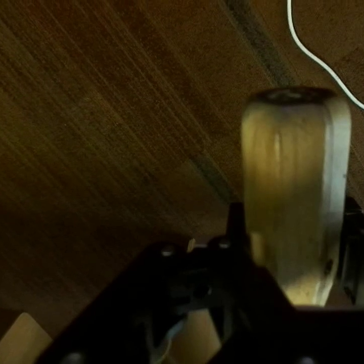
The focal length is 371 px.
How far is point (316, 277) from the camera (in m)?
0.14
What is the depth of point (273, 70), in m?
0.95
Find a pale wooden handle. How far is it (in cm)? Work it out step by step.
Location: (285, 151)
Edges: (243, 191), (344, 200)
Apparent size = √((344 − 243)² + (200 − 191)²) = 101 px
Actual size ≈ 3.6 cm
Distance = focal length × actual size / apparent size = 371 × 3.6 / 101 = 13.2 cm
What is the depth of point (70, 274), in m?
1.22
